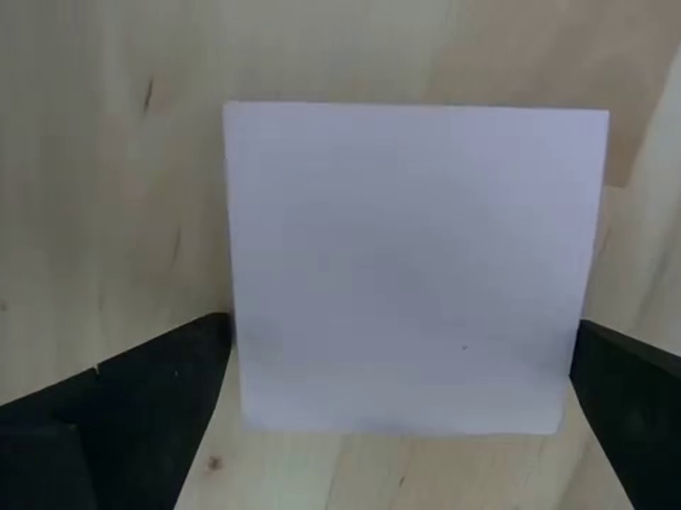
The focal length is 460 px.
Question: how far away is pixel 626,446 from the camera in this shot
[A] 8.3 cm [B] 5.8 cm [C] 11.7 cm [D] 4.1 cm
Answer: A

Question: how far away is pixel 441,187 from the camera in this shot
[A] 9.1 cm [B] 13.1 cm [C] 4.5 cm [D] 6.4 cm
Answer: A

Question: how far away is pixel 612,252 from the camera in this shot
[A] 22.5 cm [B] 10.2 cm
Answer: B

